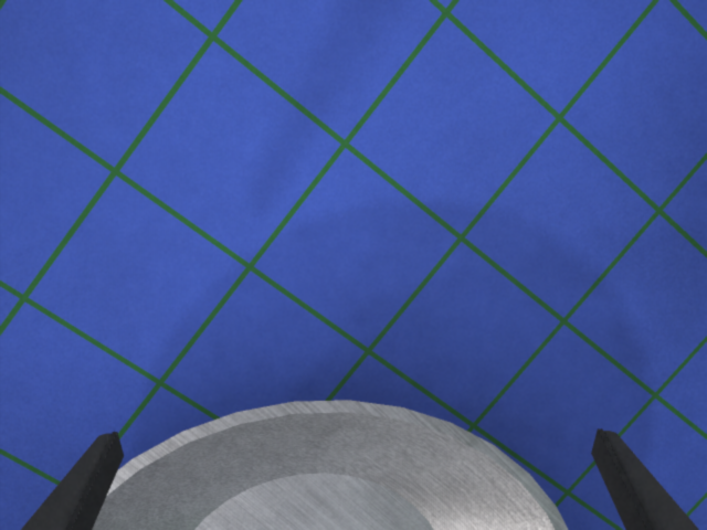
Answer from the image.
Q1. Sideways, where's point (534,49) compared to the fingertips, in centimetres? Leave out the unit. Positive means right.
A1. +4.3

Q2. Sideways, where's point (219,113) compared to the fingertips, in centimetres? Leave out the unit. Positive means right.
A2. -3.2

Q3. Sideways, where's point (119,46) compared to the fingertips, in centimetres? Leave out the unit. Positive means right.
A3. -5.3

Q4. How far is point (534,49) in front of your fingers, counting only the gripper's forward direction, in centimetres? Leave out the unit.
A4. 6.1

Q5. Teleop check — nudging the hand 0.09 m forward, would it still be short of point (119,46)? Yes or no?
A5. no

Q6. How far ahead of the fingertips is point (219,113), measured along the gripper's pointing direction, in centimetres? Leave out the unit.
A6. 4.8

